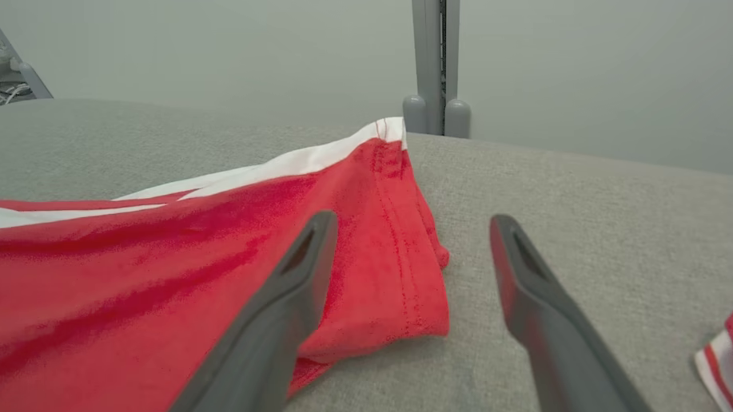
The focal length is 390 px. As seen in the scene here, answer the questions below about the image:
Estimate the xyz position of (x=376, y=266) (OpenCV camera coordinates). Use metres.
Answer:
(0.005, 0.028, 0.182)

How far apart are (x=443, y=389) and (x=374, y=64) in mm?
555

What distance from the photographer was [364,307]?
161mm

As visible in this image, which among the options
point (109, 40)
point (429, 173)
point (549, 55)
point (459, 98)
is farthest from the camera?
point (109, 40)

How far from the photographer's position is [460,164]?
0.932 feet

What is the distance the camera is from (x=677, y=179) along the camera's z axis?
0.250 m

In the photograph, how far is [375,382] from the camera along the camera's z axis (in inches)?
6.49

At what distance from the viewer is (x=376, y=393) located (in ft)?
0.529

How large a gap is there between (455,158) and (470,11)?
32.4 cm

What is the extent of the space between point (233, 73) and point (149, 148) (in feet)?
1.518

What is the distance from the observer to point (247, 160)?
31.8cm

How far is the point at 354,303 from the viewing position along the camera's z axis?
0.541 ft

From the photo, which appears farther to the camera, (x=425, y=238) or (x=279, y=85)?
(x=279, y=85)

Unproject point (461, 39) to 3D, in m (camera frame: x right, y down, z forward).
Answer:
(0.133, -0.235, 0.543)

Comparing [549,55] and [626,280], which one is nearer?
[626,280]

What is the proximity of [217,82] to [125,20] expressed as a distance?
0.655 ft

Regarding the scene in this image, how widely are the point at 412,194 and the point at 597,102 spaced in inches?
17.15

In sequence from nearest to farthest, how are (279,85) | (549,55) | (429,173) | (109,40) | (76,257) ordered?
(76,257)
(429,173)
(549,55)
(279,85)
(109,40)

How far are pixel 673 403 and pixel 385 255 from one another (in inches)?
5.20

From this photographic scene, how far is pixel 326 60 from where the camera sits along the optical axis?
658 millimetres

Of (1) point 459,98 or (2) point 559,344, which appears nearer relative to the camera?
(2) point 559,344

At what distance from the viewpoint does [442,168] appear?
28.0cm

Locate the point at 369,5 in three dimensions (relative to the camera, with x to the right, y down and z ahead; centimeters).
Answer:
(0.4, -28.8, 56.7)
